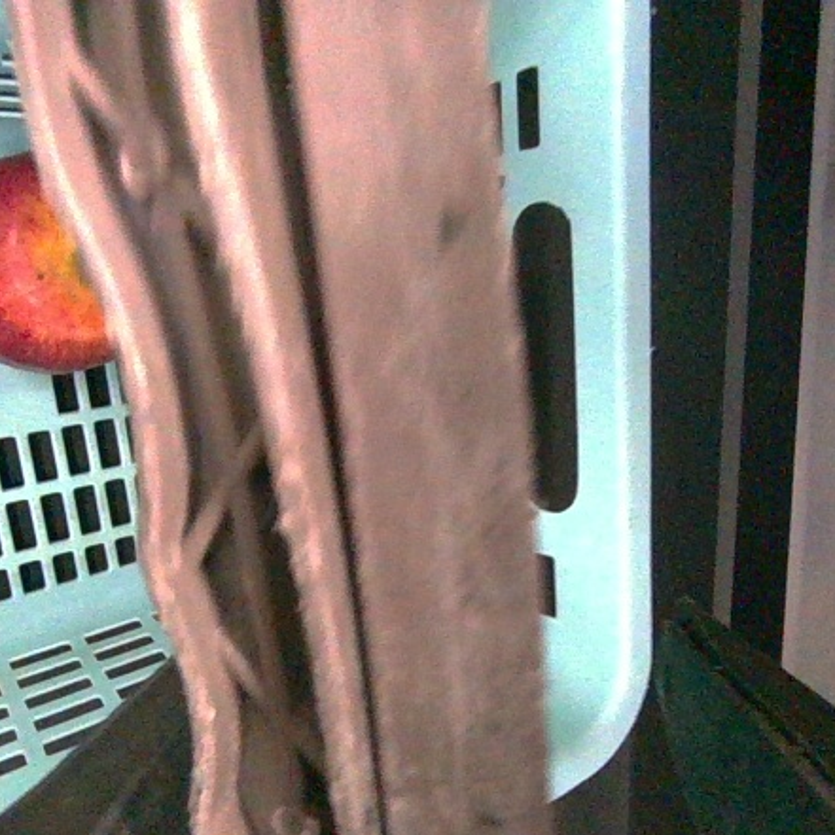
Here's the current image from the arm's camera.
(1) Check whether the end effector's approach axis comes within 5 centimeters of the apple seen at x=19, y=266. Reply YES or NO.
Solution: NO
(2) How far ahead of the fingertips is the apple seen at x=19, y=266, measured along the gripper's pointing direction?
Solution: ~16.7 centimeters
